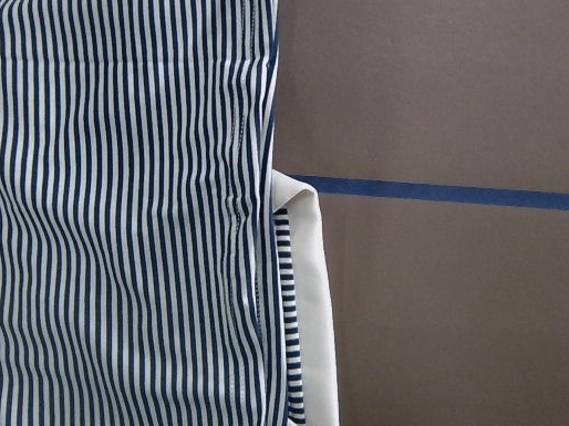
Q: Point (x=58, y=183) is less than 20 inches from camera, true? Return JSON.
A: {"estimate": true}
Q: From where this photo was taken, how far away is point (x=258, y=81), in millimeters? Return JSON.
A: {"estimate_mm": 295}
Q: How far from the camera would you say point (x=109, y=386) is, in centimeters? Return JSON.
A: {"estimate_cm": 30.7}
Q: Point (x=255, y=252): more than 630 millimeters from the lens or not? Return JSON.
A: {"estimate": false}
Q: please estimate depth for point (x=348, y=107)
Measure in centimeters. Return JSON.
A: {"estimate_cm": 31.0}
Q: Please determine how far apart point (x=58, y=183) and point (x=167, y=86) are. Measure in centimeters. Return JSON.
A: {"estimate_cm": 8.6}
